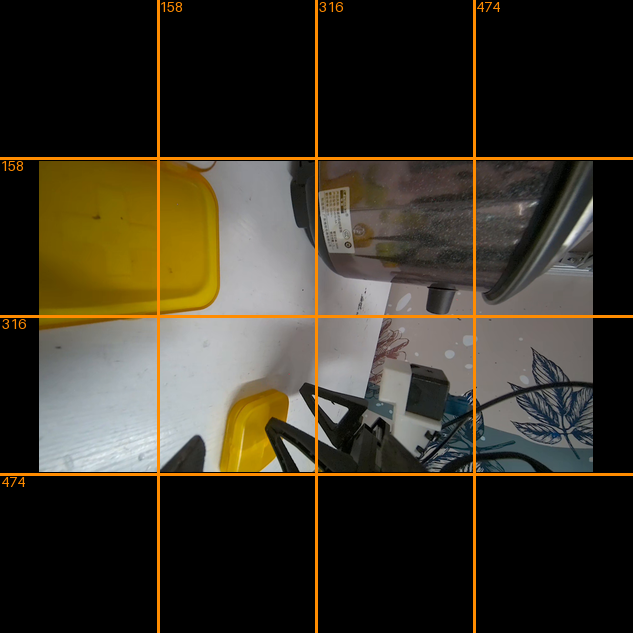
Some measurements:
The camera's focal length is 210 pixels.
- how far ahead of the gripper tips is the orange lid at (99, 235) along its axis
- Around 38mm
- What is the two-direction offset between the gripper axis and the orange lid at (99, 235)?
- 85mm left; 79mm up
